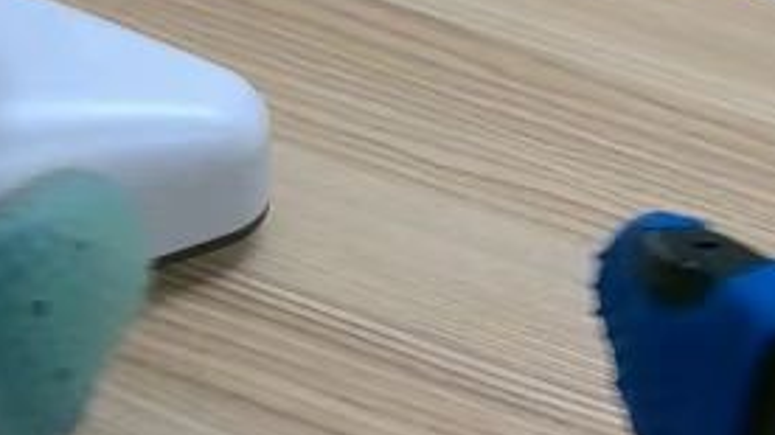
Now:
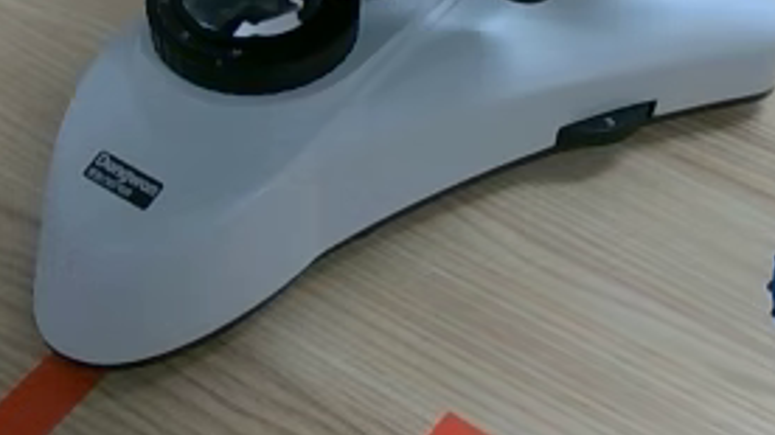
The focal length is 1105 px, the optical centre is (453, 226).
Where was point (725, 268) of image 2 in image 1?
out of view
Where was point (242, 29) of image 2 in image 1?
out of view
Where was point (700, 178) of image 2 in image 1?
[135, 385]
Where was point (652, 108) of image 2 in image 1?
hidden
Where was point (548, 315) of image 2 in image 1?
out of view
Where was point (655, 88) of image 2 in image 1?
hidden
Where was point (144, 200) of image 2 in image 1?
out of view
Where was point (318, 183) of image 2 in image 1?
out of view
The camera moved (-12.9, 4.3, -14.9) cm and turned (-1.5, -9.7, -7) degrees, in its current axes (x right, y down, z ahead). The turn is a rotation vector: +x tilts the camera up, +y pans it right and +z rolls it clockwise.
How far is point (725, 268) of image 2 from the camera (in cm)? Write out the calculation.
In image 1: out of view, so can't triangulate
Depth by eye ≈ 39.4 cm
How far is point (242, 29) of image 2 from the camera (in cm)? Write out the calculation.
In image 1: out of view, so can't triangulate
Depth by eye ≈ 32.4 cm
